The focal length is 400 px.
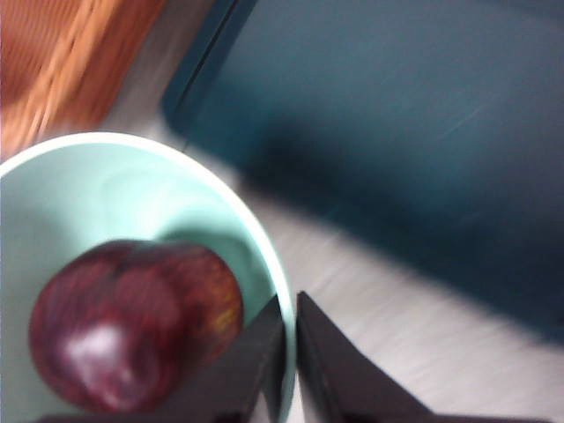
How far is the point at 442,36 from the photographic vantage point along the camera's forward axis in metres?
0.217

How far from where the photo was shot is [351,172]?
0.218 m

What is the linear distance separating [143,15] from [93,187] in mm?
163

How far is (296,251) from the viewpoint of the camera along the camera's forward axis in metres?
0.221

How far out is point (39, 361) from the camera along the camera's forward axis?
114 mm

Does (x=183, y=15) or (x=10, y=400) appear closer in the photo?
(x=10, y=400)

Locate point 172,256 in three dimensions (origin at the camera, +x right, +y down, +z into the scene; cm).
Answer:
(-3.9, 1.5, 13.3)

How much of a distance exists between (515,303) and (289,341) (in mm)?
136

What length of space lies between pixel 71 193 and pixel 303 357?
0.102 meters

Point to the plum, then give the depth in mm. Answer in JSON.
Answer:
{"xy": [133, 327], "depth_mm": 112}

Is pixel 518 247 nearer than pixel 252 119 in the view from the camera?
Yes

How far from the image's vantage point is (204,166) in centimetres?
24.1

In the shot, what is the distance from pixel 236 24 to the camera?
0.250 meters

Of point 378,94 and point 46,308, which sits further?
point 378,94

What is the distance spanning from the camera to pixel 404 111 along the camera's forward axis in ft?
0.708

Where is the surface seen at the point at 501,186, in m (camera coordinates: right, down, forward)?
(0.105, -0.012, 0.198)

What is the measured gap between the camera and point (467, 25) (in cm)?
21.4

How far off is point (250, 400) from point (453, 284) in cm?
15.2
